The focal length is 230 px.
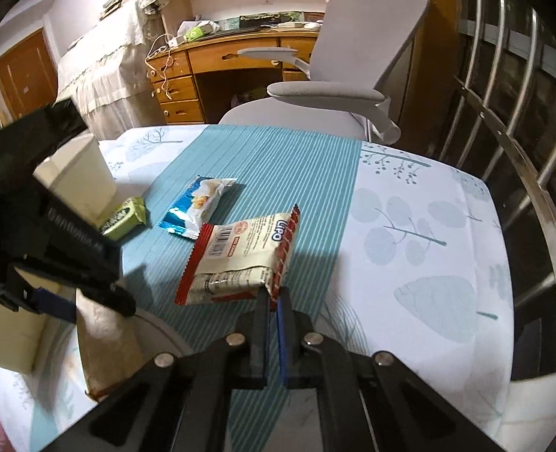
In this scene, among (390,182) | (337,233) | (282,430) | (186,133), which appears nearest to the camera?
(282,430)

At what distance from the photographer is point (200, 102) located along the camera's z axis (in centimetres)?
110.6

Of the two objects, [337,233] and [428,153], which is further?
[428,153]

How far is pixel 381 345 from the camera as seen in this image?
0.134 meters

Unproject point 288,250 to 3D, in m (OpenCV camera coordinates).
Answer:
(0.006, 0.015, 0.137)

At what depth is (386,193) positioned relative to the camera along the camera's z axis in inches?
8.57

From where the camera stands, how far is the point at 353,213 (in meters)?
0.204

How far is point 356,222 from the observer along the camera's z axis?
0.198m

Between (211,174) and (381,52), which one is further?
(381,52)

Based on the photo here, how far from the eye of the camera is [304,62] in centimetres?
73.3

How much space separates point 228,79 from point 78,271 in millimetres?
1545

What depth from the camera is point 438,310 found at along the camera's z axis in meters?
0.141

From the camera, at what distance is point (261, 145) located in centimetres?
27.8

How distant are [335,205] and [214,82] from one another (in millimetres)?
1316

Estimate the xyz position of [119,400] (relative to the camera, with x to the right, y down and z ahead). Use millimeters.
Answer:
(-48, 52, 42)

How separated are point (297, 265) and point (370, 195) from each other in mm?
106

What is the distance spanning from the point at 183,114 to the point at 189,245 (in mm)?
1306

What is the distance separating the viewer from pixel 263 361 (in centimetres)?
7.2

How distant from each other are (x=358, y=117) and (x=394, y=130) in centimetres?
20.5

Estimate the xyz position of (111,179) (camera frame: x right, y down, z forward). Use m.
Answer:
(-0.211, -0.061, 0.234)

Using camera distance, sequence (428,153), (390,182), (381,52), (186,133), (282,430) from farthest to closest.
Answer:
(428,153)
(381,52)
(186,133)
(390,182)
(282,430)

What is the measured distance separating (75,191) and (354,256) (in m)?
0.291

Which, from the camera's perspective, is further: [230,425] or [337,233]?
[337,233]
